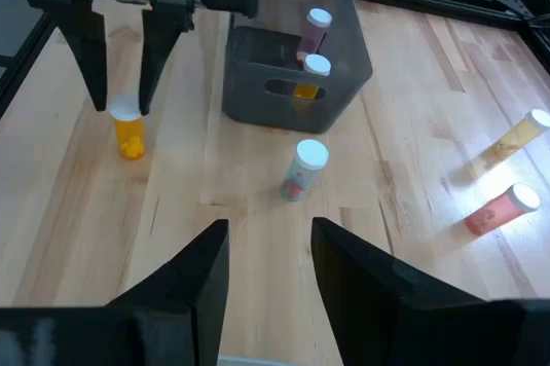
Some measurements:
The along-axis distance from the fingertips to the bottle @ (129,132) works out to 17.2 centimeters.
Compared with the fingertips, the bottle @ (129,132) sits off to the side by 10.7 centimeters left.
